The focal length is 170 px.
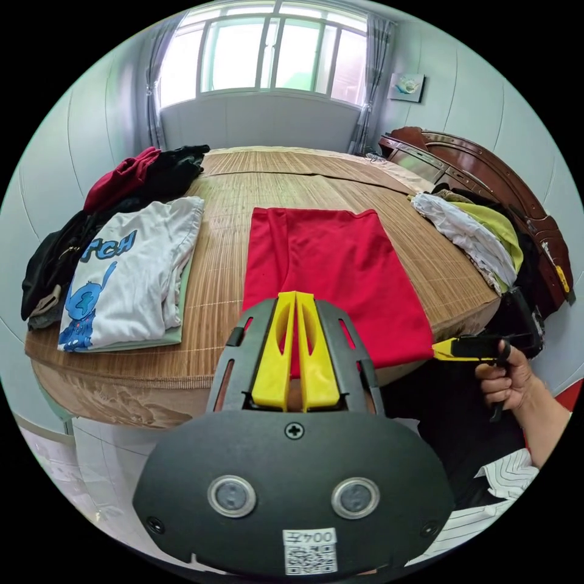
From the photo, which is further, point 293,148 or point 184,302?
point 293,148

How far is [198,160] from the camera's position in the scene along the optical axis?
0.478 m

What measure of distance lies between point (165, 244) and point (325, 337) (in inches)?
13.69

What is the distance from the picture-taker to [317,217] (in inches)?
15.35

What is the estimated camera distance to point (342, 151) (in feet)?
5.988

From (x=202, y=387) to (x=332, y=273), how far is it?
0.262 meters

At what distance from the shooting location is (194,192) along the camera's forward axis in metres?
0.492

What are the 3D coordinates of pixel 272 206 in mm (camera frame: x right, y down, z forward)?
(-59, -256, 445)

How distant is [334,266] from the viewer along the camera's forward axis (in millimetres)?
302

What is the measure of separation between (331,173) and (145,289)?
91.7cm

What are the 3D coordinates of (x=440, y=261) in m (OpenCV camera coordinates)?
(0.446, -0.108, 0.400)

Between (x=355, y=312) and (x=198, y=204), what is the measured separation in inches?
15.46

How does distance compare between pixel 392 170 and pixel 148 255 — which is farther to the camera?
pixel 392 170

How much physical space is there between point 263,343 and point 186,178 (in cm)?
67.7

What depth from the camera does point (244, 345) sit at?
0.080m

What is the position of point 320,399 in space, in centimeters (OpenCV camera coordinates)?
(1.1, 4.1, 6.1)

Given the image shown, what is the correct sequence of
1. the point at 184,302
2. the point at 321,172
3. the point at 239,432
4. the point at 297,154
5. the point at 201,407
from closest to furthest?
the point at 239,432 < the point at 201,407 < the point at 184,302 < the point at 321,172 < the point at 297,154

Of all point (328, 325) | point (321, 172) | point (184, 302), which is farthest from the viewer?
point (321, 172)

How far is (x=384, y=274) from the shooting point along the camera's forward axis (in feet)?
1.025

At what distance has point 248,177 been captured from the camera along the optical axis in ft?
1.946

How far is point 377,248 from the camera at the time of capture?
14.06 inches

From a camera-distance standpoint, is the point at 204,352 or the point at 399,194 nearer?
the point at 204,352

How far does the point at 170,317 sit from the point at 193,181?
0.688m
